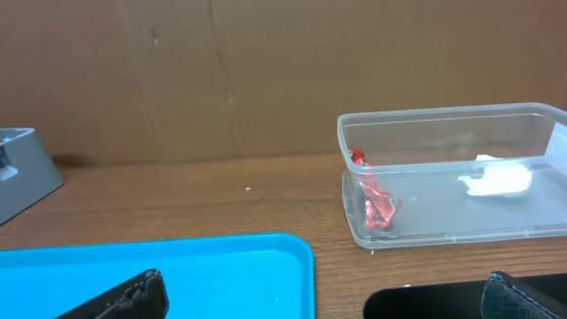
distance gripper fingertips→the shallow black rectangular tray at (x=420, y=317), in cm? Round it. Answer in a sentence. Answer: It measures 22 centimeters.
